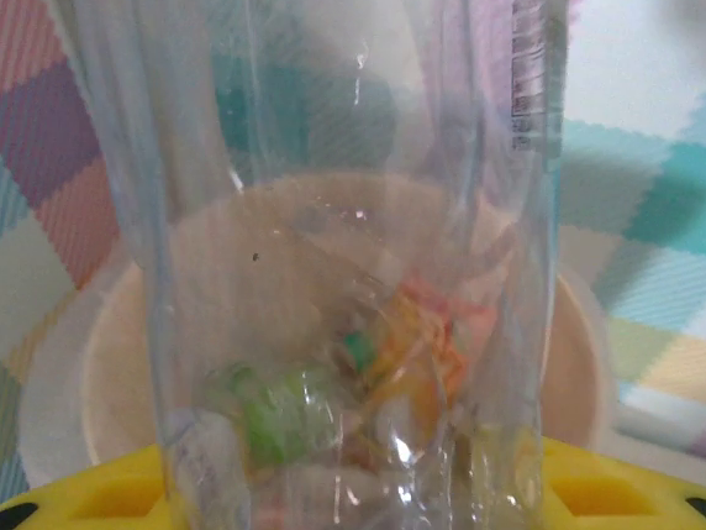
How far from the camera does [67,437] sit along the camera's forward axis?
0.21m

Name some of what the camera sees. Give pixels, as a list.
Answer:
- clear held bottle (338,216)

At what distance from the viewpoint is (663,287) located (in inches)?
15.54

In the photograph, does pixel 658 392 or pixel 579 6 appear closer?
pixel 579 6

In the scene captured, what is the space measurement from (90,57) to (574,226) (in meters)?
0.40

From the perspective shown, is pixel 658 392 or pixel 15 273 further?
pixel 658 392

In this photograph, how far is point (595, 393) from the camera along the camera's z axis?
23.2 centimetres

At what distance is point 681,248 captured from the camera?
1.202ft

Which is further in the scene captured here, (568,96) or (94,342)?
(568,96)

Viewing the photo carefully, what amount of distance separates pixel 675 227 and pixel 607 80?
0.13 m

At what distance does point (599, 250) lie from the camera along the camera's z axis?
0.39m

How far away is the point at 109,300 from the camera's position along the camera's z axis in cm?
25.3

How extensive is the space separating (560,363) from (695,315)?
21.7 cm

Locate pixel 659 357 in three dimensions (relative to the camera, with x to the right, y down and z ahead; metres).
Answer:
(0.288, 0.087, 0.449)

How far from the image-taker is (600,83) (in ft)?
1.00

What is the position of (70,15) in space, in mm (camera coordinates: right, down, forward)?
(-209, -185, 358)

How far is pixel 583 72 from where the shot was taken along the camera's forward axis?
1.000ft

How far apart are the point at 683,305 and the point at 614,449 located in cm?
20.4
